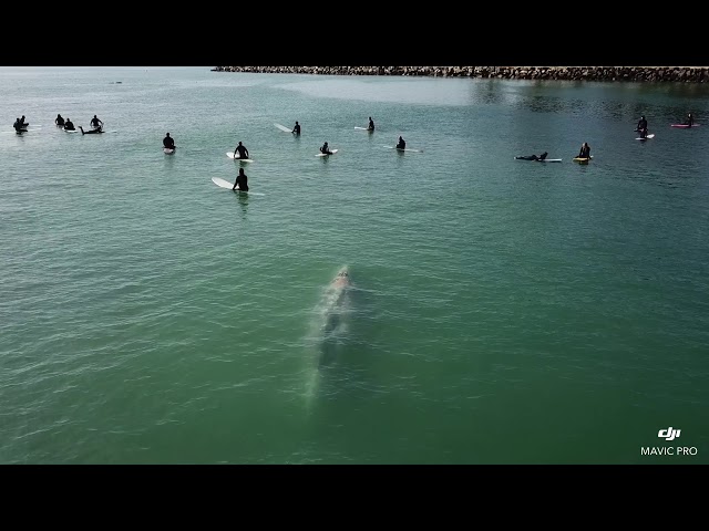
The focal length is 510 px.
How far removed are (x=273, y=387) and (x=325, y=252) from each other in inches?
532

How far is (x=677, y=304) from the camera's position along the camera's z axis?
81.7ft

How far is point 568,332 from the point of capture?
22.9 meters

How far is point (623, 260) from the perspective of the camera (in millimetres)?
30125

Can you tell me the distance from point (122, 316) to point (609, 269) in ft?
84.9

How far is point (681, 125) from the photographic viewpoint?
2680 inches

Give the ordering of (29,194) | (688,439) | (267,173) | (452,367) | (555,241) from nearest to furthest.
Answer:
(688,439), (452,367), (555,241), (29,194), (267,173)

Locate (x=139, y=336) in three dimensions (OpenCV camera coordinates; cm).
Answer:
(-945, 313, 2247)

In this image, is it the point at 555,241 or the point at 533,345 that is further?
the point at 555,241

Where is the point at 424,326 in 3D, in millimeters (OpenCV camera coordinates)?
(3207, 2803, 23359)

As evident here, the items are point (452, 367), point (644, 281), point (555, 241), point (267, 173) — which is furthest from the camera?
point (267, 173)

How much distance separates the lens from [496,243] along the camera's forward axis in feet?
107

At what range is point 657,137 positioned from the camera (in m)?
63.9

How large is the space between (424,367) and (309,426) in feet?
18.1

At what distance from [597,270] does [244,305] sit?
64.1 ft

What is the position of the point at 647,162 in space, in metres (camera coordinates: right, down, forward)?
(30.32, -10.72, 53.03)

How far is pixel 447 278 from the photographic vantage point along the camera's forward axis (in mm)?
28203

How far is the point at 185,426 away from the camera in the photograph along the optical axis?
17531mm

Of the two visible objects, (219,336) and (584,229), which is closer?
(219,336)

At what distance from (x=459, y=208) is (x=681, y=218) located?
15595 millimetres

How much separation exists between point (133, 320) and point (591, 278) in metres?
23.6

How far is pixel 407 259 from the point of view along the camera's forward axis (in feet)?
101

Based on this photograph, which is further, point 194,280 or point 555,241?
point 555,241
